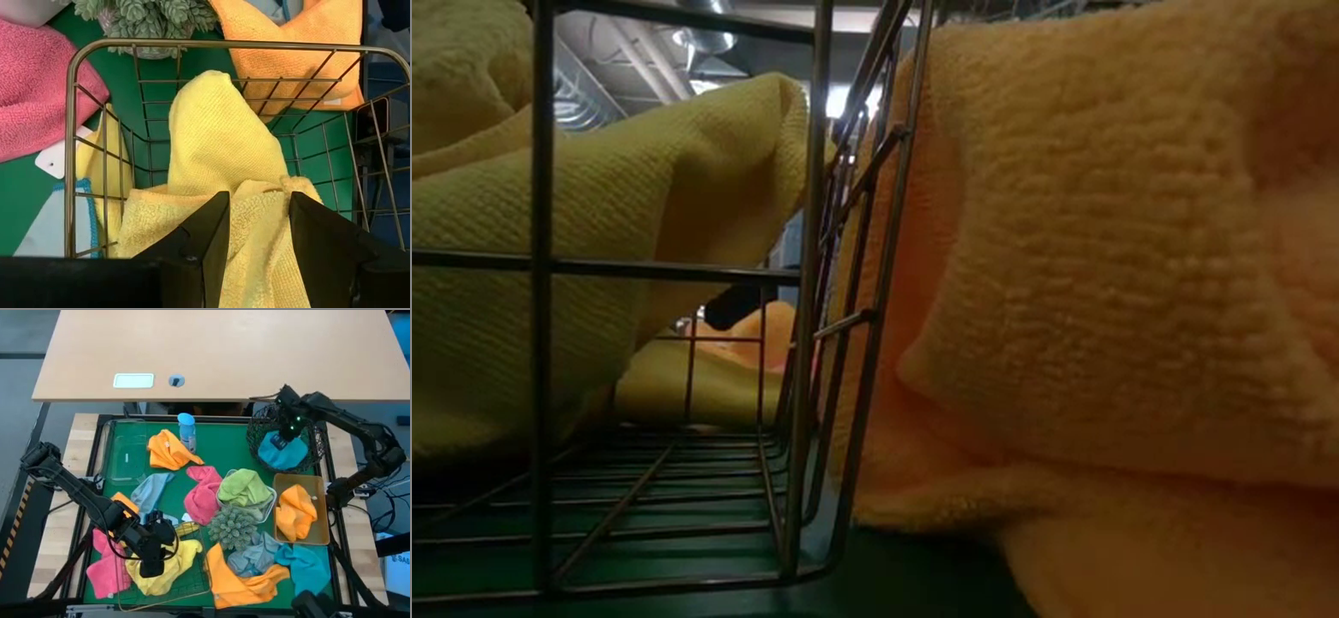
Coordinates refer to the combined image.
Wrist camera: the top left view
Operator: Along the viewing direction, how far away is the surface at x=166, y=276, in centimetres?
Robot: Approximately 3.9 centimetres.
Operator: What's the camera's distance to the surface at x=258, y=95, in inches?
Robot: Approximately 9.1 inches.
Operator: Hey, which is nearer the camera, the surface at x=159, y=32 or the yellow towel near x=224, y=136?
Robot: The yellow towel near x=224, y=136.
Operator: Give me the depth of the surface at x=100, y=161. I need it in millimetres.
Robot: Approximately 236 millimetres.
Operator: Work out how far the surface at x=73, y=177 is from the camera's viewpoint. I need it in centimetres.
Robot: Approximately 14.0 centimetres.
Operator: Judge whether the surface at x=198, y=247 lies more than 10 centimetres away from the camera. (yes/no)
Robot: No.
